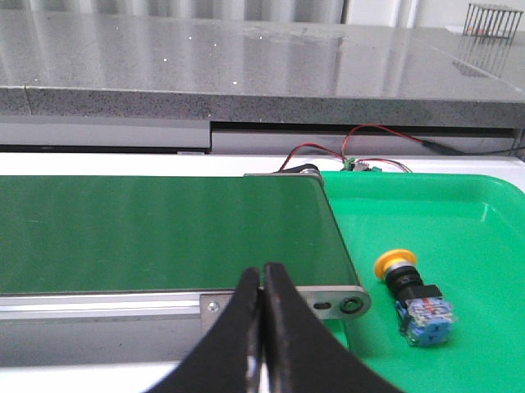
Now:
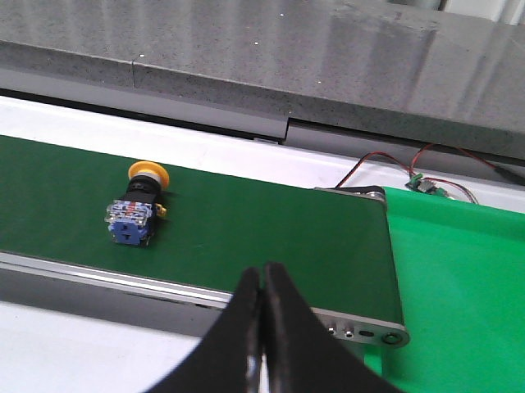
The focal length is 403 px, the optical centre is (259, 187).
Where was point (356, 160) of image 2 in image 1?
[287, 155]
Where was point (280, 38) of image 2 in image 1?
[191, 54]
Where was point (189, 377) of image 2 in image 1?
on the gripper
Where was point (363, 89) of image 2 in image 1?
[280, 84]
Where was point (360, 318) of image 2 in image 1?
[312, 288]
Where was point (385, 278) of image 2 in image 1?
[332, 245]
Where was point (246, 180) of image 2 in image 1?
[165, 178]
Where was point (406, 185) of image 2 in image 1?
[341, 170]
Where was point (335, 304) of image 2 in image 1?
hidden
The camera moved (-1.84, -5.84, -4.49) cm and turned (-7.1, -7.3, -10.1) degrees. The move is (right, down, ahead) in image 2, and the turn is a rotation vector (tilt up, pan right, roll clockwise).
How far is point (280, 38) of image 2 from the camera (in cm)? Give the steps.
Same point in image 1: (191, 54)
Lens distortion: small
With the camera's turn undone = (191, 54) rotated by (7.1, 7.3, 10.1) degrees = (270, -8)
Parallax in y = -8 − 38 = -46 px
Pixels from centre = -8 − 187 = -195 px
Depth = (focal length × move down − pixels from centre × move ahead) ÷ parallax = (403 × (-5.84) − (-195) × (-4.49)) ÷ (-46) = (-2353.52 − 875.55) ÷ (-46) = -3229.07 ÷ (-46) = 70.2 cm
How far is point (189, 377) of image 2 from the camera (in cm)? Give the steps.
Same point in image 1: it moves with the camera, so can't triangulate
Estimated depth ≈ 6.4 cm
